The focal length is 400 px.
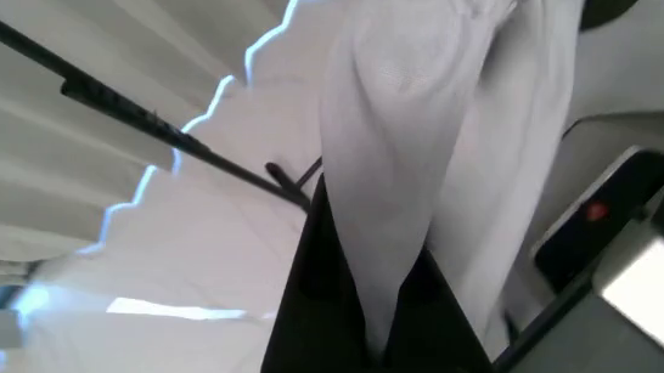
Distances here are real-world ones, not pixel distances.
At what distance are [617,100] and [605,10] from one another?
207mm

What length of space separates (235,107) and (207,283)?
0.605 meters

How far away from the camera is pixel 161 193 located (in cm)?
139.5

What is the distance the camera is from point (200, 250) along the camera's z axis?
126.3 centimetres

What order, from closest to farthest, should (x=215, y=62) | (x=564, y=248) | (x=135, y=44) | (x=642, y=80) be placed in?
(x=564, y=248) → (x=642, y=80) → (x=135, y=44) → (x=215, y=62)

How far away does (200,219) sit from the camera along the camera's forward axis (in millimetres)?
1300

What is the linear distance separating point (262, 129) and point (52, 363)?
1.134 metres

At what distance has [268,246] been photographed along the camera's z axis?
3.856ft

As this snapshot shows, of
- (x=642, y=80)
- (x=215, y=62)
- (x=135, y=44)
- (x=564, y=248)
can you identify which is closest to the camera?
(x=564, y=248)

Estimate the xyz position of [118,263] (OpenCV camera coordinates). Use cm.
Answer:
(-76.4, 27.5, 138.4)

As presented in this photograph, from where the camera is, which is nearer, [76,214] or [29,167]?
[29,167]

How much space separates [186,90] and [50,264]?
0.896 meters

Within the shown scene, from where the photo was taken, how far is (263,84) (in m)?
1.364

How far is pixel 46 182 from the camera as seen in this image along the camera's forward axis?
3.977 ft

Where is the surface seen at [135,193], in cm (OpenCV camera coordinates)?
(-72.2, 2.7, 142.8)

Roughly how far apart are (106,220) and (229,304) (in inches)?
25.40

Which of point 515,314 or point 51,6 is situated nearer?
point 515,314

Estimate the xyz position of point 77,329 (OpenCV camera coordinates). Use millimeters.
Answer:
(-911, 514, 1371)

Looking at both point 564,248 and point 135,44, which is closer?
point 564,248

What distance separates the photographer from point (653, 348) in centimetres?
23.4

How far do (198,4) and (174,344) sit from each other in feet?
3.413

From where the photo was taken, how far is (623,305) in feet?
0.791

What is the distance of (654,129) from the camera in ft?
2.183
